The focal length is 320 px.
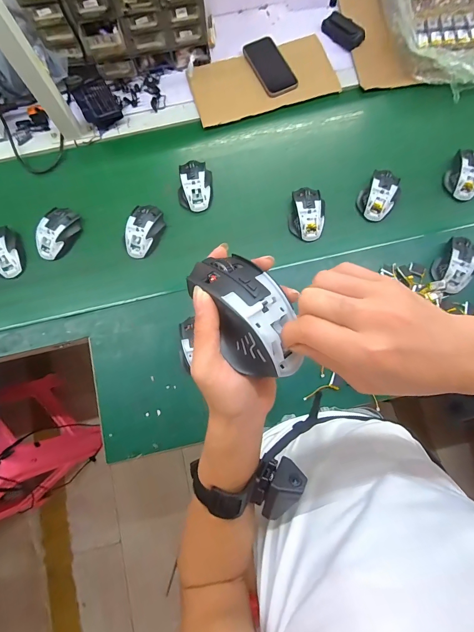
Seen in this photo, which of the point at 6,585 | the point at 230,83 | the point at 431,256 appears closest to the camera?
the point at 431,256

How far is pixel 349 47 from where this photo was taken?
2.557 ft

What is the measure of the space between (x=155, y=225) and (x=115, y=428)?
42.0 cm

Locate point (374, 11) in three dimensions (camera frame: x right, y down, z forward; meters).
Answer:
(0.352, -0.776, 0.804)

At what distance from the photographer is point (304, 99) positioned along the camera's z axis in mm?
749

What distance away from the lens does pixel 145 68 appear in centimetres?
77.1

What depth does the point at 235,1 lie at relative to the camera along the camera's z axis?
0.809 meters

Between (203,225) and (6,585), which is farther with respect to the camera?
(6,585)

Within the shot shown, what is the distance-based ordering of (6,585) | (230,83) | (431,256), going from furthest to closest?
(6,585) > (230,83) > (431,256)

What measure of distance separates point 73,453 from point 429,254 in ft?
4.230

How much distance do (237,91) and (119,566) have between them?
1717mm

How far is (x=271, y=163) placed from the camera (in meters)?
0.743

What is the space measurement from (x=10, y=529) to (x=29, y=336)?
3.756 ft

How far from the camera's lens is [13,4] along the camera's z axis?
0.650 m

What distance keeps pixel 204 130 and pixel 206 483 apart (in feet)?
2.476

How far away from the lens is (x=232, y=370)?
239 mm

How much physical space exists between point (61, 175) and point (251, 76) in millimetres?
515

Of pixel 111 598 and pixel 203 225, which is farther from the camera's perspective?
pixel 111 598

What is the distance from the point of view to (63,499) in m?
1.320

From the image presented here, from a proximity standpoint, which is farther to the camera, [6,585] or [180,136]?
[6,585]

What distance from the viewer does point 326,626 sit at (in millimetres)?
212

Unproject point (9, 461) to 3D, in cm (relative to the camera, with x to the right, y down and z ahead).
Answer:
(-64.7, 41.5, 90.0)

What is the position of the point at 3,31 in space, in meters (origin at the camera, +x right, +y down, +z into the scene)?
(-0.382, -0.464, 0.513)
